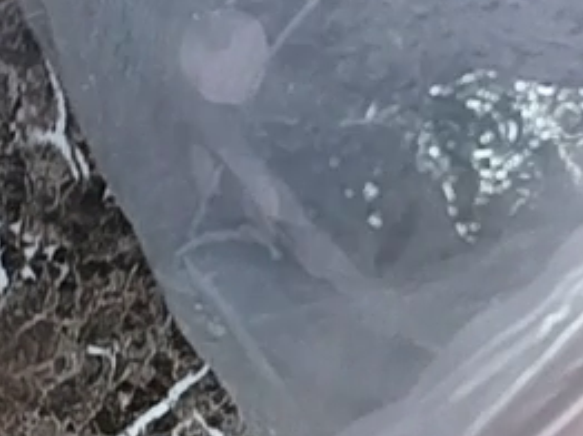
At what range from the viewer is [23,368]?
33.5 centimetres

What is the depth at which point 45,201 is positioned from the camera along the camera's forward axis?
367 mm

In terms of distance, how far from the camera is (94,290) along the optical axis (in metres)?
0.36

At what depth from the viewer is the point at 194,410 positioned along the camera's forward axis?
0.36m

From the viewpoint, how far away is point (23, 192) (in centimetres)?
36.3

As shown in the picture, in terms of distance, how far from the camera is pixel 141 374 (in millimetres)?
357

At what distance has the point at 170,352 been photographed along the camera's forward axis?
1.202 feet
